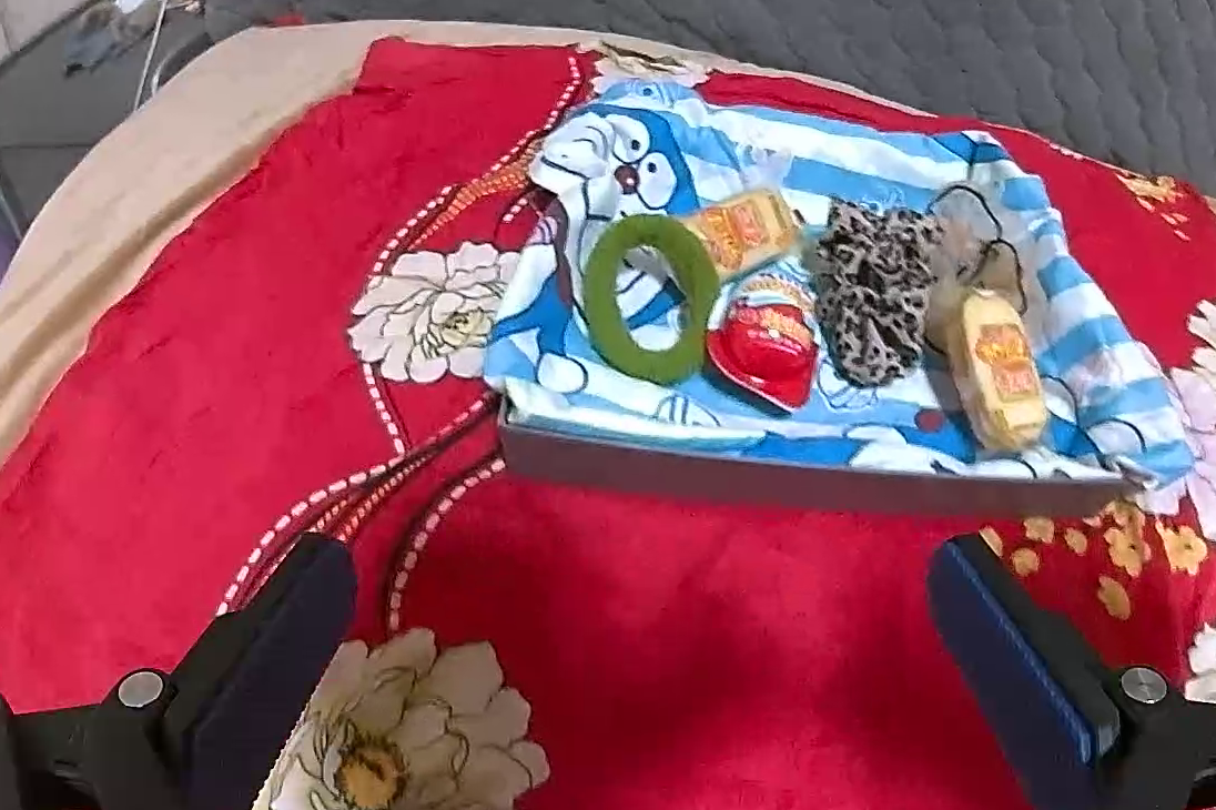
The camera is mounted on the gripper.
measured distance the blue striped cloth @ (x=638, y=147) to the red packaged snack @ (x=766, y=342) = 167 millimetres
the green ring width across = 63 millimetres
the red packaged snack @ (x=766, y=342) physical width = 47 millimetres
